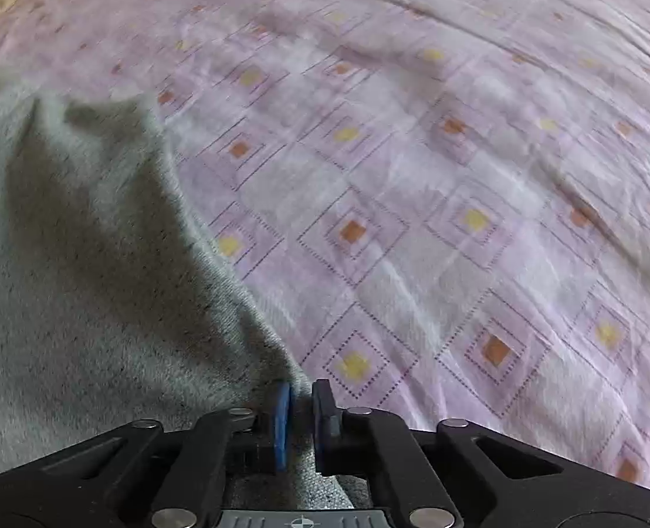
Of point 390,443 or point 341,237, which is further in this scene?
point 341,237

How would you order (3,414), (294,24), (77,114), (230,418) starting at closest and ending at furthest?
(230,418) < (3,414) < (77,114) < (294,24)

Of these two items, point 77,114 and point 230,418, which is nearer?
point 230,418

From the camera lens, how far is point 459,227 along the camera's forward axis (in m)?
0.197

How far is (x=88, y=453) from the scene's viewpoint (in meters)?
0.070

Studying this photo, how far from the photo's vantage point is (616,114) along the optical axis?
0.732ft

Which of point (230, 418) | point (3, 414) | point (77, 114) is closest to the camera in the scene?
point (230, 418)

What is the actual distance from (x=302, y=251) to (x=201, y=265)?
4.7 centimetres

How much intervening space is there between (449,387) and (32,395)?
0.642ft

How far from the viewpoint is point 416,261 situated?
192 millimetres

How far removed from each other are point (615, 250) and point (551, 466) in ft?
0.530

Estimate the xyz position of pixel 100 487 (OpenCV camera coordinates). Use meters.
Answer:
(-0.037, 0.036, 0.058)

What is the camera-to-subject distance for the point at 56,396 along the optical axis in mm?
172

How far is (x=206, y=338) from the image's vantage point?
170 millimetres

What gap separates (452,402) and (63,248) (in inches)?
7.89

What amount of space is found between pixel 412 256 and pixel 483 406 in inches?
2.86

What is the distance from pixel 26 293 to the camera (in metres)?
0.196

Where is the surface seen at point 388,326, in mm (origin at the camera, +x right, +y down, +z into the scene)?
(26, 26, 180)

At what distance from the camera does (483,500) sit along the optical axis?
0.062 meters

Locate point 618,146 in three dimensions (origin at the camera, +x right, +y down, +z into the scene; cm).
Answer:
(17.5, -7.2, 21.2)

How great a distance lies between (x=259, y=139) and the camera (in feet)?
0.769

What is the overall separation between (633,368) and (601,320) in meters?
0.028

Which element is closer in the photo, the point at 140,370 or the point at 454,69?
the point at 140,370
